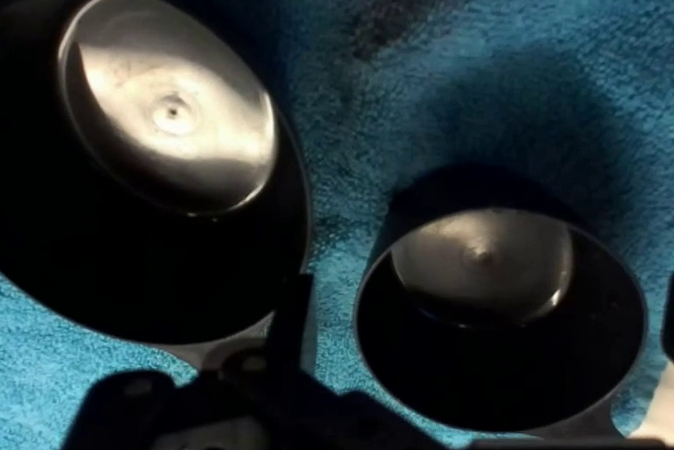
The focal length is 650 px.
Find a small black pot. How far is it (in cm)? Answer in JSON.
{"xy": [498, 373], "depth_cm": 21.9}
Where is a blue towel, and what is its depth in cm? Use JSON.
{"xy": [569, 44], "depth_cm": 17.8}
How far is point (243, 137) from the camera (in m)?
0.192
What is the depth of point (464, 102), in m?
0.186
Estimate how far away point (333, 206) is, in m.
0.205
